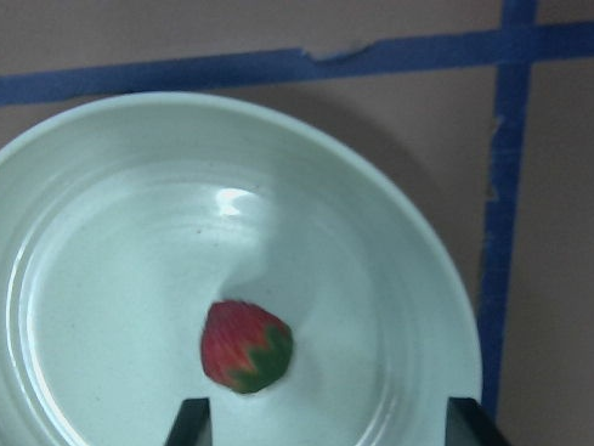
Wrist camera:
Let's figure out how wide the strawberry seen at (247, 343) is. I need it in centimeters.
3.2
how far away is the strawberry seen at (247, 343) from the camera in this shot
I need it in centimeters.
19.5
